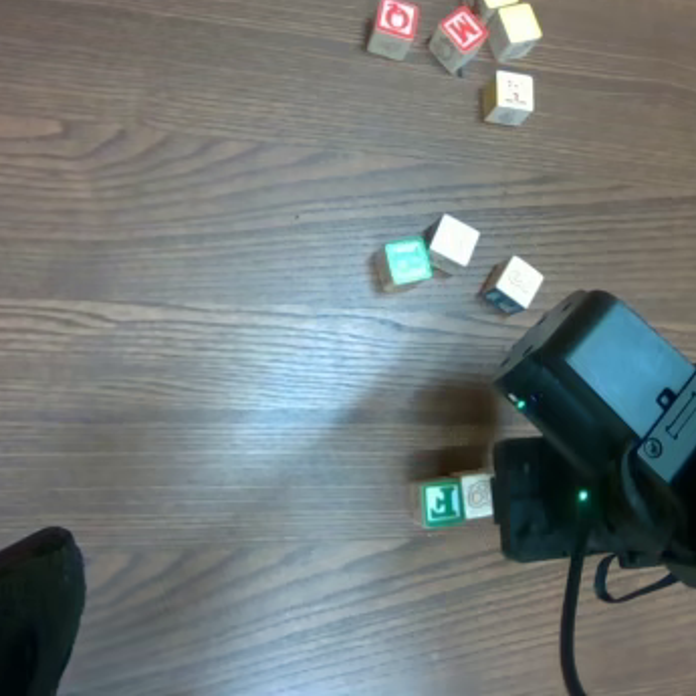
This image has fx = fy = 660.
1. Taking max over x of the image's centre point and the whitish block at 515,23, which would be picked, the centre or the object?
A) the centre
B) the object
B
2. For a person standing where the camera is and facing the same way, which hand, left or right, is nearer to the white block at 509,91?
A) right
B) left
A
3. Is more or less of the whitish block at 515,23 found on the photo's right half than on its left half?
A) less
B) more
B
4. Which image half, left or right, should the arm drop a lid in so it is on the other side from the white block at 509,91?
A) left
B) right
A
